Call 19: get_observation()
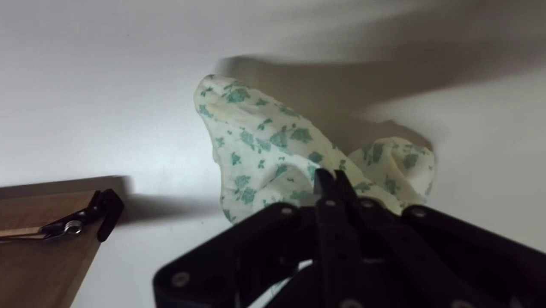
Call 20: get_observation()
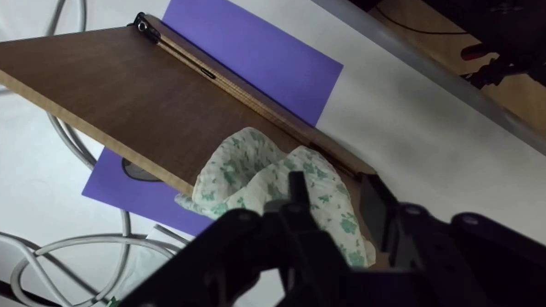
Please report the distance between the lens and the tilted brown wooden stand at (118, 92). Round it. 11 in.
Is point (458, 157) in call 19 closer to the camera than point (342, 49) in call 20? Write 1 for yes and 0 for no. 1
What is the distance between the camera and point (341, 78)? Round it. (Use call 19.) 10 in.
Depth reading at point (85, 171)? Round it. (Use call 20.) 19 in.
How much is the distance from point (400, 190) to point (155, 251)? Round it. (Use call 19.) 9 in.
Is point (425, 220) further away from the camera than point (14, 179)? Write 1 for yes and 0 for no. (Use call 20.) 0
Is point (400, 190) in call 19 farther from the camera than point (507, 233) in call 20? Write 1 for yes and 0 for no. 1
